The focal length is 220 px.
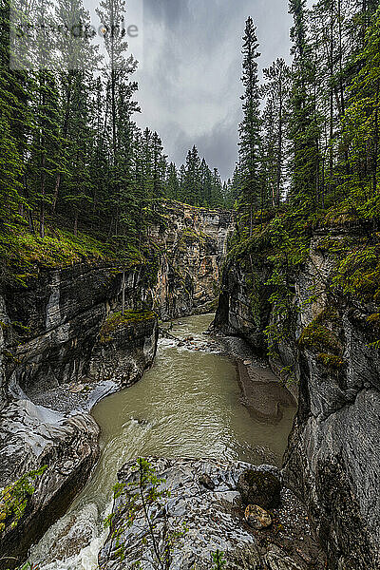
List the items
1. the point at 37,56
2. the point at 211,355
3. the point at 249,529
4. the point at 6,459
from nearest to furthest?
the point at 249,529 < the point at 6,459 < the point at 37,56 < the point at 211,355

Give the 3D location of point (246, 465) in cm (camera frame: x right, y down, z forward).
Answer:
(191, 609, 754)

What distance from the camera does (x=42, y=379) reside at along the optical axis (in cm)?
1102

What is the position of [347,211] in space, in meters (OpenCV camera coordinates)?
(5.41, -2.53, 7.67)

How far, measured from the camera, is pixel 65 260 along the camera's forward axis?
12.1m

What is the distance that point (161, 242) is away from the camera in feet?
114

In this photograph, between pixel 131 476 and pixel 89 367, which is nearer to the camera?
pixel 131 476

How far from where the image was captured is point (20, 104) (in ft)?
32.8

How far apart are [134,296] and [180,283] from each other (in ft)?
55.6

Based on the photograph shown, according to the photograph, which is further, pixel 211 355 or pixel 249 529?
pixel 211 355

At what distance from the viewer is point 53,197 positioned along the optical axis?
1527 centimetres

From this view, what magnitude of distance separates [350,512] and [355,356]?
119 inches

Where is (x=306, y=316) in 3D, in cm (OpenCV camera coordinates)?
(473, 129, 906)

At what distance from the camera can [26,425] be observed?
779 cm

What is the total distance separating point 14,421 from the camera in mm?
7707

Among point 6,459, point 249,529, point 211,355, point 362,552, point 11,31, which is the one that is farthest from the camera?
point 211,355

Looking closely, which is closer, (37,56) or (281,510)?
(281,510)

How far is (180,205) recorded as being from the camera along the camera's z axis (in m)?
40.7

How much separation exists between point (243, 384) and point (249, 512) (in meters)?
8.80

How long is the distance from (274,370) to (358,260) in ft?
39.7

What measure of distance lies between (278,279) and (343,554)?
9778 mm

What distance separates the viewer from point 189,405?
12.2 m

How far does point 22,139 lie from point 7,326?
377 inches
